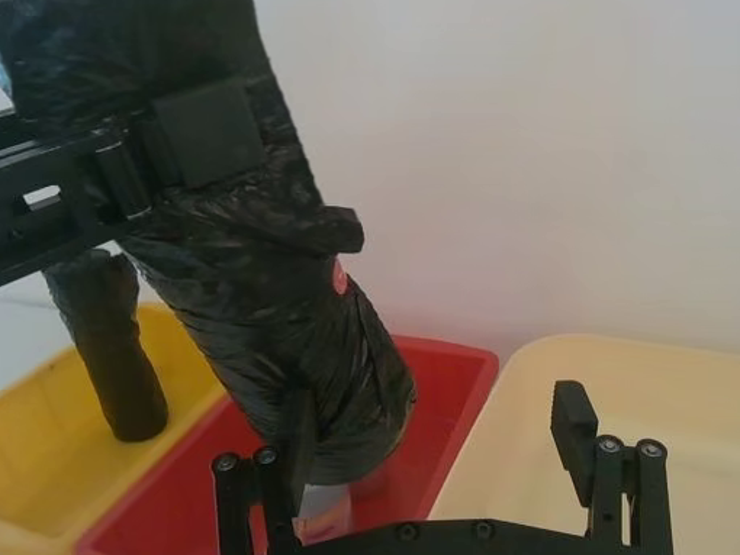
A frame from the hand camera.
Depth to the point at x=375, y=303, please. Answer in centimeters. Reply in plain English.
The distance from the camera to the point at x=375, y=303 is 57.7 cm.
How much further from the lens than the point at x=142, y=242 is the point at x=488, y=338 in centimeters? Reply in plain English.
The depth gap between the point at x=142, y=242 and the farther point at x=488, y=338 is 39.1 cm.
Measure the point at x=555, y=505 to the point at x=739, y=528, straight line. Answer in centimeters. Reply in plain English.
Taking depth into account, the point at x=555, y=505 and the point at x=739, y=528 are 11.8 cm apart.
